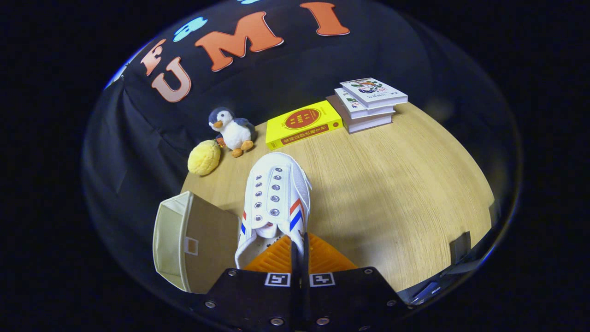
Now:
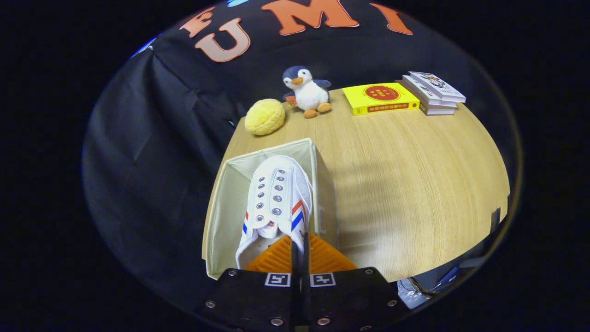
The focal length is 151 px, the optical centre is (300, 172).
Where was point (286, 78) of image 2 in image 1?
[209, 123]
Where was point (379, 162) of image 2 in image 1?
hidden
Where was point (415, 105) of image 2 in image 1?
[337, 124]
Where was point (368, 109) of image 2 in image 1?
[283, 142]
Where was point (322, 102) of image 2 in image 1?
[244, 140]
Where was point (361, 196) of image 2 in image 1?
hidden
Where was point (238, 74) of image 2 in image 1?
[189, 115]
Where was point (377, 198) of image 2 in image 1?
hidden
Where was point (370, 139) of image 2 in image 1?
hidden
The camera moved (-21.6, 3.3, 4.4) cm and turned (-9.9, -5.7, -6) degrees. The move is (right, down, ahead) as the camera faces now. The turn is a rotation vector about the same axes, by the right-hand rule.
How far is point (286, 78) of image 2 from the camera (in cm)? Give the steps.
Same point in image 1: (209, 123)
Lens distortion: too large to triangulate
Depth by eye: about 40.6 cm
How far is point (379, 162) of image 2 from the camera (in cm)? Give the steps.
Same point in image 1: hidden, so can't triangulate
Depth by eye: about 33.8 cm
